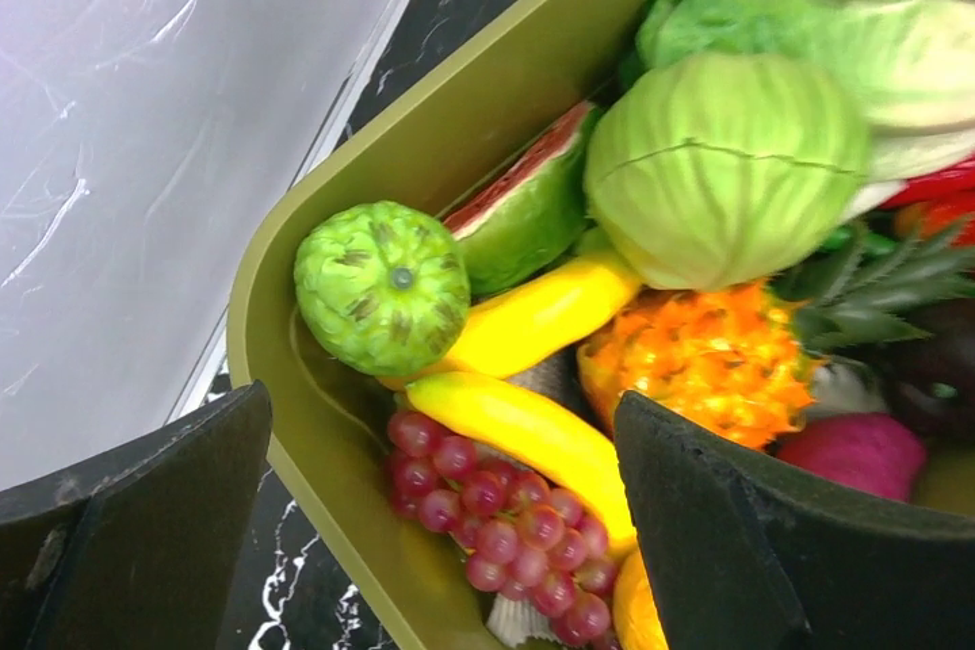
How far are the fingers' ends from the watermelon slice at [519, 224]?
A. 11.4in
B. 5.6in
B. 5.6in
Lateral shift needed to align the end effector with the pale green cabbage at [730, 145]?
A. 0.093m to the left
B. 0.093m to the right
B. 0.093m to the right
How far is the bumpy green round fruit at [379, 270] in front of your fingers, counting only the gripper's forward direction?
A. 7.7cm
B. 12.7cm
A. 7.7cm
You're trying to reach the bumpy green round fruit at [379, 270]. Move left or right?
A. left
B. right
A. left
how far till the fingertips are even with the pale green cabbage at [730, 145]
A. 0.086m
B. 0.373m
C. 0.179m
A. 0.086m
